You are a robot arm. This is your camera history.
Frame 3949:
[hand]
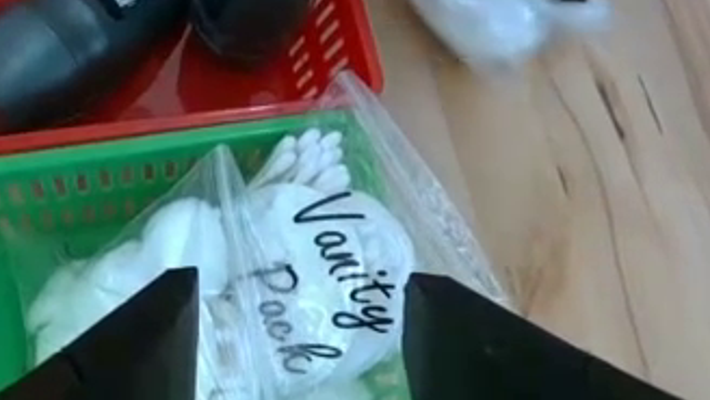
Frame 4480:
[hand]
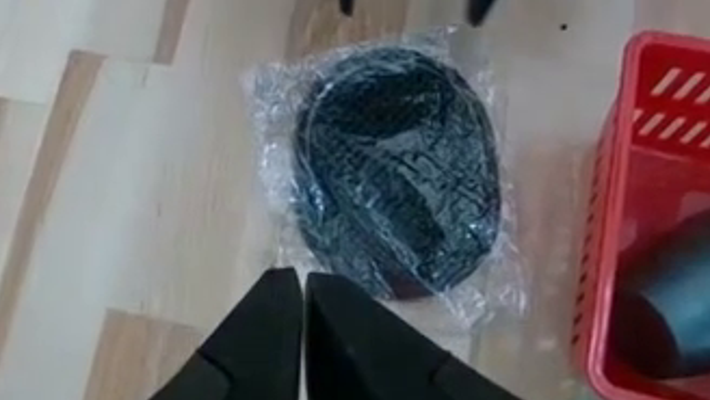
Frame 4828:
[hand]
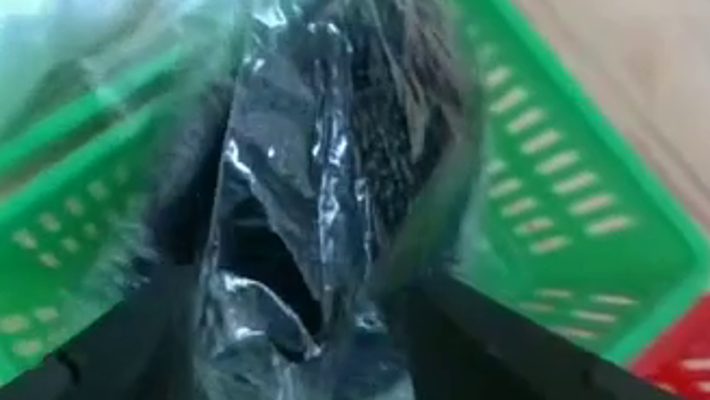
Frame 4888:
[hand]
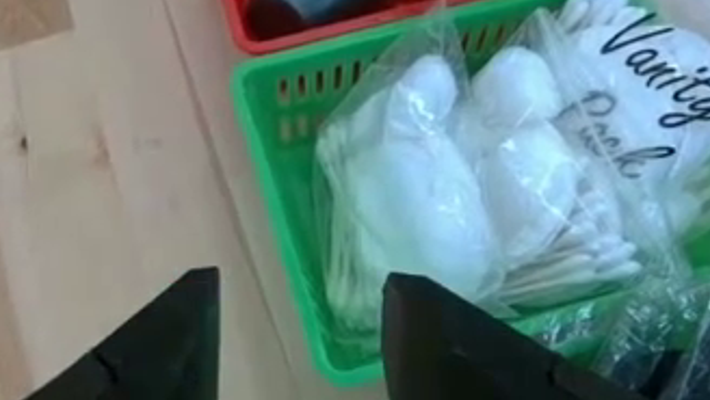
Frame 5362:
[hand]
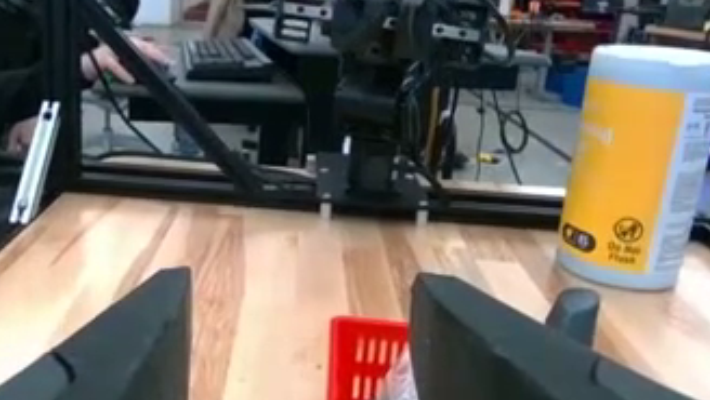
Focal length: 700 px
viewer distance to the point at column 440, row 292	9.9 cm.
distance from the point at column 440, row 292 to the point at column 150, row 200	73.8 cm.
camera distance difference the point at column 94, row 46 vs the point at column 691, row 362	21.2 cm.
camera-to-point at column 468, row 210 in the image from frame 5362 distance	83.3 cm.
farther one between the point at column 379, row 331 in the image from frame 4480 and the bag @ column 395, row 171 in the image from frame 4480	The bag @ column 395, row 171 in the image from frame 4480.
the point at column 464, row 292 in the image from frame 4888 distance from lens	21.2 cm.
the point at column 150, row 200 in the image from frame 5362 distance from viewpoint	79.3 cm.
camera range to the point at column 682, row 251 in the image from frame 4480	23.3 cm.
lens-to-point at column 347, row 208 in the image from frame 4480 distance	26.0 cm.
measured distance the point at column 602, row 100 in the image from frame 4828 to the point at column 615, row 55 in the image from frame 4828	1.8 cm.
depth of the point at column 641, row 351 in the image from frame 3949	30.7 cm.
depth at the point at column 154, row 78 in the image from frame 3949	26.4 cm.
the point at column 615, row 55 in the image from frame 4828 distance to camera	26.1 cm.
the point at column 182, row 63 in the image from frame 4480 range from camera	27.9 cm.
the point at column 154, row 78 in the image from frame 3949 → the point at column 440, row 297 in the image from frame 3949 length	19.8 cm.
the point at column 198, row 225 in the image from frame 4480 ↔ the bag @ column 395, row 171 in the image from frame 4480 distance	7.6 cm.
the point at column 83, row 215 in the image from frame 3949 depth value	23.0 cm.
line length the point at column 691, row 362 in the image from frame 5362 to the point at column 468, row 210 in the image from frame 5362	30.2 cm.
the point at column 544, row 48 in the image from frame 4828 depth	18.7 cm.
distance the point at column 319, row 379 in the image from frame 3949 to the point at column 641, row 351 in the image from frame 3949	16.4 cm.
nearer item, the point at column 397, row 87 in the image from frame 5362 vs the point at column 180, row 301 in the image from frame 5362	The point at column 180, row 301 in the image from frame 5362.
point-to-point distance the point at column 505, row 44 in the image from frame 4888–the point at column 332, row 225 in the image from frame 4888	9.5 cm.
